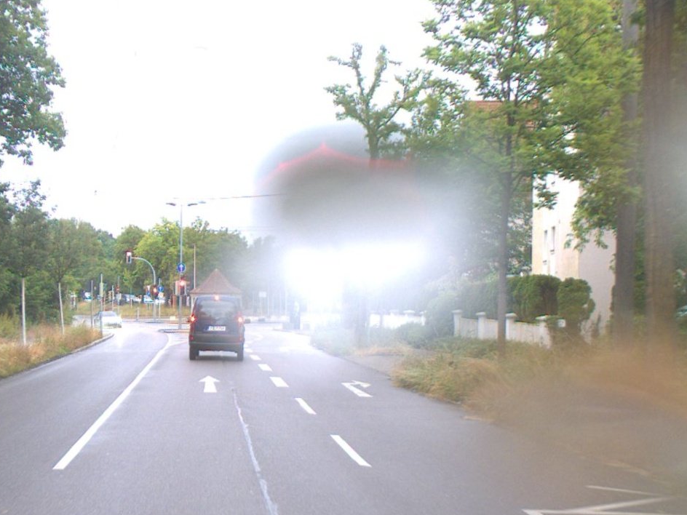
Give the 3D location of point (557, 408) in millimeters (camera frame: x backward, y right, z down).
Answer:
(-17108, 3049, 2063)

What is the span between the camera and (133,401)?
2012 cm

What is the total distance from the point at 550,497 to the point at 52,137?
96.1 ft

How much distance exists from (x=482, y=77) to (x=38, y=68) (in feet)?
55.2

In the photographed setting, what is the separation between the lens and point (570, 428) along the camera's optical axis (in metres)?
15.2

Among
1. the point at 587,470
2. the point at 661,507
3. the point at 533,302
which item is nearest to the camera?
the point at 661,507

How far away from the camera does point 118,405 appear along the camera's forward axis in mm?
19310

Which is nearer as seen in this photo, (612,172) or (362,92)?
(612,172)

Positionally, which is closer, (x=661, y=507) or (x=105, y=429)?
(x=661, y=507)

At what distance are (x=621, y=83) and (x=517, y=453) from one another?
9.89 m

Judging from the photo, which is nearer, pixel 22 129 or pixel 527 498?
pixel 527 498

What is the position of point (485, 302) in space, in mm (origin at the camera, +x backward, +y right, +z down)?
(-42720, 5047, 1565)

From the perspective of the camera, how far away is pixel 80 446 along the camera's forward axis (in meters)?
13.4

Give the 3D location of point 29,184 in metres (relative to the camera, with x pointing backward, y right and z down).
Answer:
(-33.56, -9.10, -2.04)

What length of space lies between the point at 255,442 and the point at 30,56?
76.5ft

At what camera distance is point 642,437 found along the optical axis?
13.2 m

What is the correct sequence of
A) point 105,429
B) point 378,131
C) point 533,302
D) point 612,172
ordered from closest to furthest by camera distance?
1. point 105,429
2. point 612,172
3. point 533,302
4. point 378,131

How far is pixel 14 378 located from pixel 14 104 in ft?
40.1

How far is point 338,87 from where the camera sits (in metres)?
44.1

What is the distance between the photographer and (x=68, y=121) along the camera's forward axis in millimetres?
37094

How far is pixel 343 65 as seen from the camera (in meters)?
46.6

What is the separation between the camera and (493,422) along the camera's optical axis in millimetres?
17884

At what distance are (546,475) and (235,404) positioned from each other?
8.49 meters
